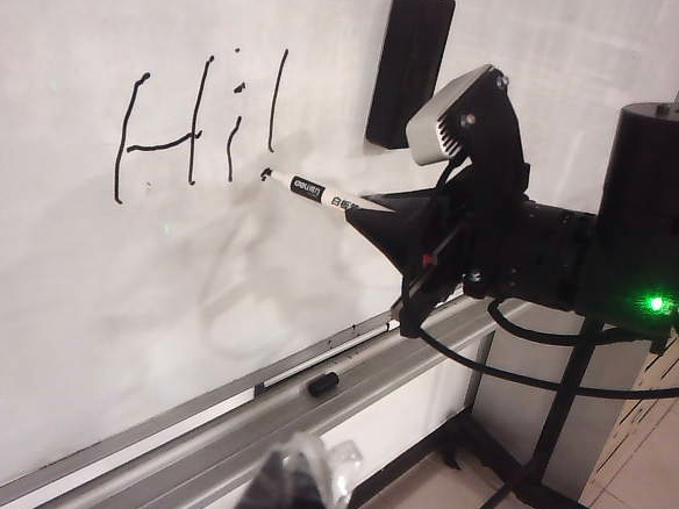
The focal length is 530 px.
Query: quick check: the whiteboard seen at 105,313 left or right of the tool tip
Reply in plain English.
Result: To grasp the whiteboard seen at 105,313, the jaws have to slide left.
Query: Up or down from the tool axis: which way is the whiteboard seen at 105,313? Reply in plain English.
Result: For pointing at the whiteboard seen at 105,313, the required vertical shift in the gripper's own frame is down.
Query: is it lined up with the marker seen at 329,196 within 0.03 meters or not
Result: No
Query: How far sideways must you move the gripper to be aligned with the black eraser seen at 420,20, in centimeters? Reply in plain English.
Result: The left/right displacement of the black eraser seen at 420,20 relative to the tool tip is 7.2 centimeters to the right.
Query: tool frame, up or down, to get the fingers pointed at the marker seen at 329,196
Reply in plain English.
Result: In the gripper's own frame, the vertical direction toward the marker seen at 329,196 is down.
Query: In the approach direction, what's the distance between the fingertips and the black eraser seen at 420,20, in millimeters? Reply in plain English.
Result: Measured along the approach axis, the fingertips are short of the black eraser seen at 420,20 by 394 millimeters.
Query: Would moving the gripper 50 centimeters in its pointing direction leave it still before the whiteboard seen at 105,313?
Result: No
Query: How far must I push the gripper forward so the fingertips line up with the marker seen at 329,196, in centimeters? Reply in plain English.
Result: The gripper's remaining advance to be level with the marker seen at 329,196 is 28.4 centimeters.
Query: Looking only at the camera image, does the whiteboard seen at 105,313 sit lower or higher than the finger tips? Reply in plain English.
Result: In the camera image, the whiteboard seen at 105,313 appears higher than the finger tips.
